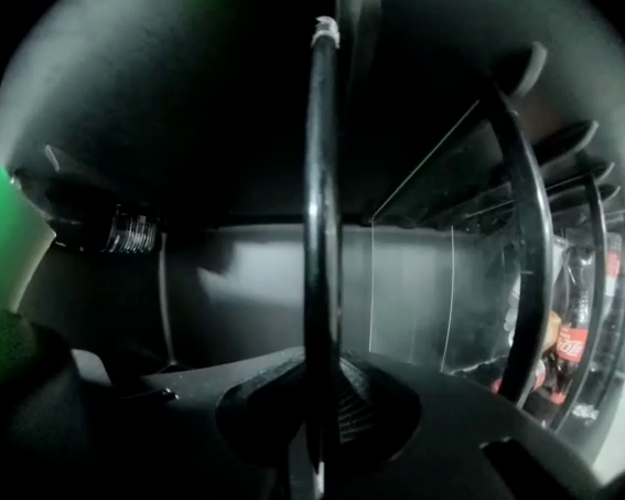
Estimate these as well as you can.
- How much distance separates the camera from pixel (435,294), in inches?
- Maybe 8.9in.
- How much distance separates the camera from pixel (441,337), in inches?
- That's 8.6in.
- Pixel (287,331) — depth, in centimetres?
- Pixel (287,331) sits about 24.1cm away.
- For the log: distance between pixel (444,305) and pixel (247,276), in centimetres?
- 32.9cm or so.
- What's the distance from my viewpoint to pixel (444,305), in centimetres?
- Estimated at 22.2cm.
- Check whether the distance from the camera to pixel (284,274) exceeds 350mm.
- No.
